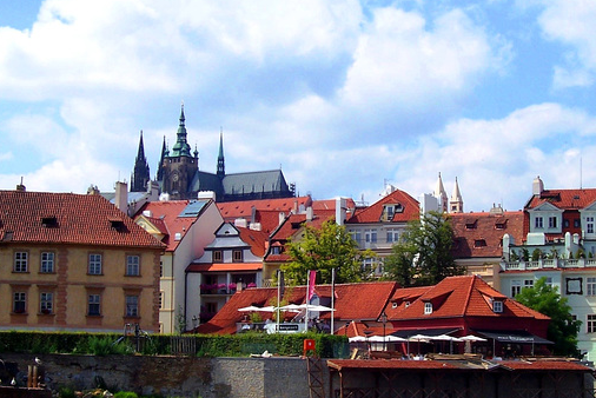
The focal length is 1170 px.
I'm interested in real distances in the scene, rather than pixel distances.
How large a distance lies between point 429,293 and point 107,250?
2050 cm

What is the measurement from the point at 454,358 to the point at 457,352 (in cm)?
644

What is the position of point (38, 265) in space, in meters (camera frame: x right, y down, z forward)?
(-15.07, 3.87, 68.39)

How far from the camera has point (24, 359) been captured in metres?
57.6

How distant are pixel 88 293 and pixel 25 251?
14.4 feet

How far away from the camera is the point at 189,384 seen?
60.7m

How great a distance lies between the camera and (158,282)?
235 feet

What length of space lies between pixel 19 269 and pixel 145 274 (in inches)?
292

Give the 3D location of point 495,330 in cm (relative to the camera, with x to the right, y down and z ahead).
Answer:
(1212, 807, 7148)

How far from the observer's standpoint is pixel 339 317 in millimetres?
75336

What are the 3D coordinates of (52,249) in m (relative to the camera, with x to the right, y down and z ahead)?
(-14.32, 2.93, 68.71)

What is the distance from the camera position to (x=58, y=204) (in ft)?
235

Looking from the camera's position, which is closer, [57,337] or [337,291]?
[57,337]

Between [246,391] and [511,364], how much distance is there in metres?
14.5

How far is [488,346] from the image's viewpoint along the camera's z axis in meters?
70.2

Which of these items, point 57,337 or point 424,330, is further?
point 424,330

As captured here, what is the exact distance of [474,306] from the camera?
2798 inches

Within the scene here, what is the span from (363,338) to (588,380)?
13.1 m

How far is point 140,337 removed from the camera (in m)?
63.1

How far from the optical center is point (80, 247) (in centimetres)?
6910

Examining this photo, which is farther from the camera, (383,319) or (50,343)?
(383,319)
